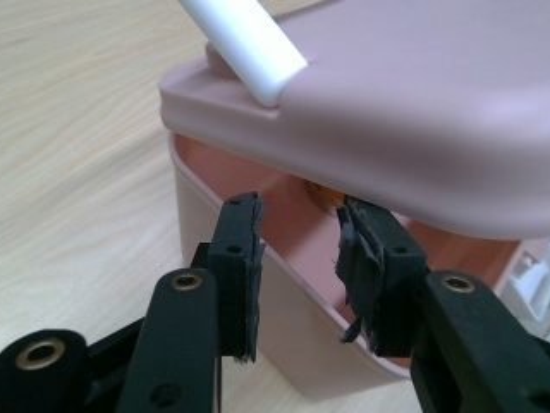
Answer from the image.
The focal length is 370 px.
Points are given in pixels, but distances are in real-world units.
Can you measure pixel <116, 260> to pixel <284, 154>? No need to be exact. 8 in
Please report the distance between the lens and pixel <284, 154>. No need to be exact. 4 in
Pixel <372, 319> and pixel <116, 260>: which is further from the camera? pixel <116, 260>
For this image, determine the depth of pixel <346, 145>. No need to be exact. 4 in
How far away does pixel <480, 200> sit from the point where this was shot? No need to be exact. 3 in
